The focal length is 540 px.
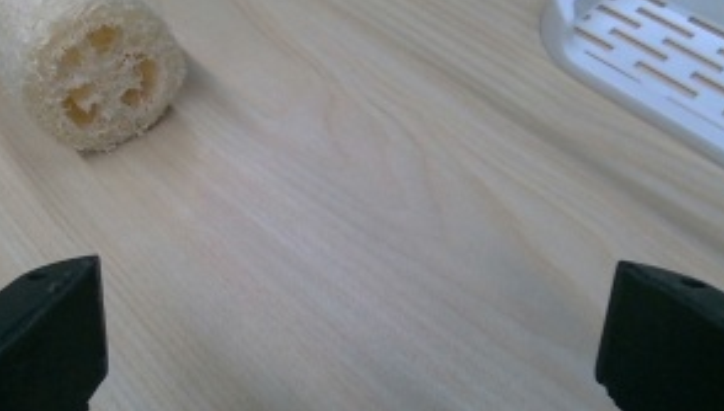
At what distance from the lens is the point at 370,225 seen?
0.16m

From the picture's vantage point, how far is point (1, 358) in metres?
0.06

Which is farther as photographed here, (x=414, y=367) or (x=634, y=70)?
(x=634, y=70)

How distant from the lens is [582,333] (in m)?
0.15

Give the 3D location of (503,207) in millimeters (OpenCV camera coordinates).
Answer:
(42, 1, 167)

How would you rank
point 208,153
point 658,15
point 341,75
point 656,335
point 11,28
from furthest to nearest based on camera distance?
point 658,15 → point 341,75 → point 208,153 → point 11,28 → point 656,335

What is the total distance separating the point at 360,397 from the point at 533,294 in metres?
0.06

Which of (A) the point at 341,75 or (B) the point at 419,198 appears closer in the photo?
(B) the point at 419,198

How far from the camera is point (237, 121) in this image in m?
0.18

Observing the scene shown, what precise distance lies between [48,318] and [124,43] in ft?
0.34

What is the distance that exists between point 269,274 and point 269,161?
4.0cm

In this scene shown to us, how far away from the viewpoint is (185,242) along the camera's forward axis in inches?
5.97

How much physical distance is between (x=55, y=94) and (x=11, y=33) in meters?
0.02

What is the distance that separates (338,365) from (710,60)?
0.570 ft

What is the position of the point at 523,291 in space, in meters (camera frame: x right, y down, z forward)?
(0.044, 0.024, 0.152)

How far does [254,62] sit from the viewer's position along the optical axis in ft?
0.64

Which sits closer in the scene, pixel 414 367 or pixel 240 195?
pixel 414 367

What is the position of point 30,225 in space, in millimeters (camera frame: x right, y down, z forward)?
(-100, 6, 151)

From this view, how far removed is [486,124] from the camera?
0.19 m

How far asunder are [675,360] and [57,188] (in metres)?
0.16

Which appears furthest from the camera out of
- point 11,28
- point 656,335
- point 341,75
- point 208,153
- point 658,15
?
point 658,15

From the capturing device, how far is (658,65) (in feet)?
0.67

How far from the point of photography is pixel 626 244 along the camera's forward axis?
16.3 centimetres
